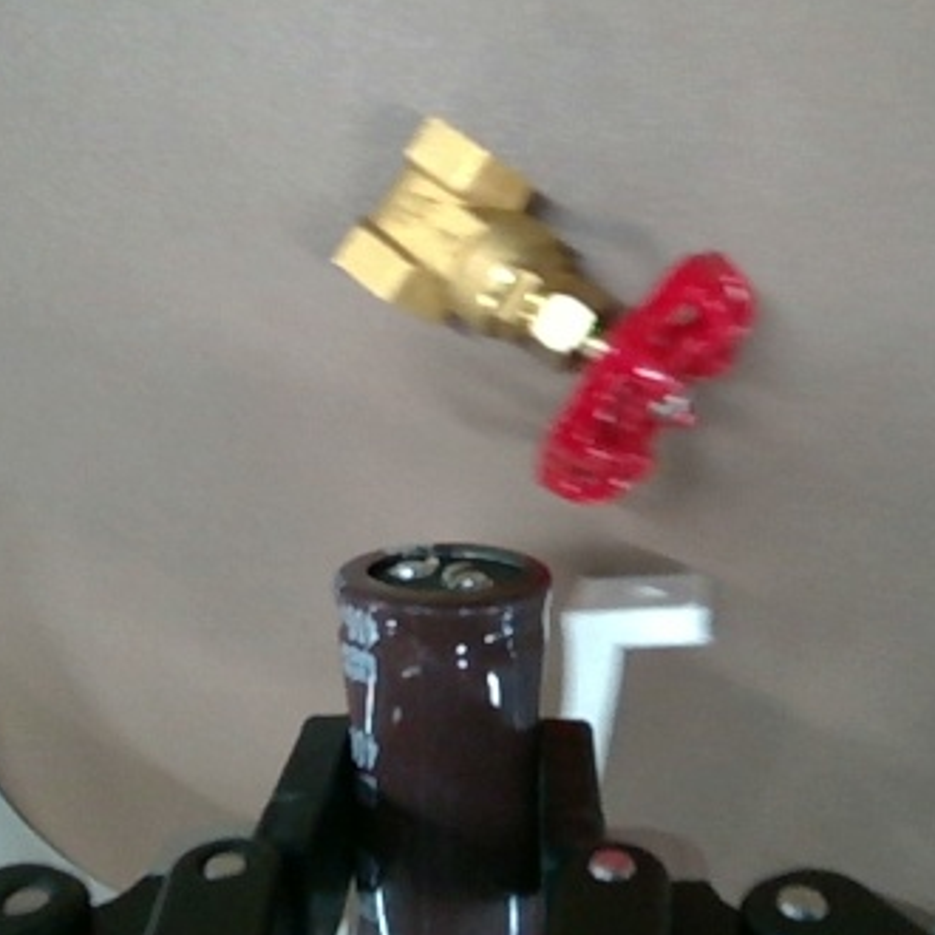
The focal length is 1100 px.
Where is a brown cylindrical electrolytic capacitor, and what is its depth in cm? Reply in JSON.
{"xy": [437, 619], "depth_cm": 13.9}
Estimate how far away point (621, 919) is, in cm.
10.8
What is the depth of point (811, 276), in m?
0.219
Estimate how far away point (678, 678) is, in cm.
23.3
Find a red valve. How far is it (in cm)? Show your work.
Pixel: (684, 335)
Opposite edges: (570, 499), (728, 260)
Apparent size = sqrt((728 - 570)^2 + (499 - 260)^2) = 287 px
Real size: about 5.0 cm
Distance = focal length * real size / apparent size = 1100 * 5.0 / 287 = 19.2 cm
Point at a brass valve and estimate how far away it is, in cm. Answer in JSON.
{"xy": [457, 245], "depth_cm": 20.2}
